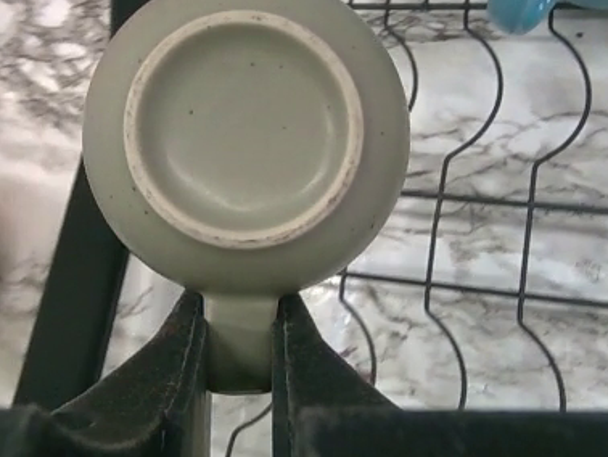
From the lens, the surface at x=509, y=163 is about 285 mm away.
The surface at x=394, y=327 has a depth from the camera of 280 mm.
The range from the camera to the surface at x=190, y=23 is 99 mm.
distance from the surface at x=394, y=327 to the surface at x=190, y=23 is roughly 204 mm
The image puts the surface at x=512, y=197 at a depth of 281 mm.
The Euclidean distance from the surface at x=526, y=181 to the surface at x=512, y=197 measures 10 mm.
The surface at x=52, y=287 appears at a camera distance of 245 mm.
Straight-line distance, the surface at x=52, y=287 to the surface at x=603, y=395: 222 mm.
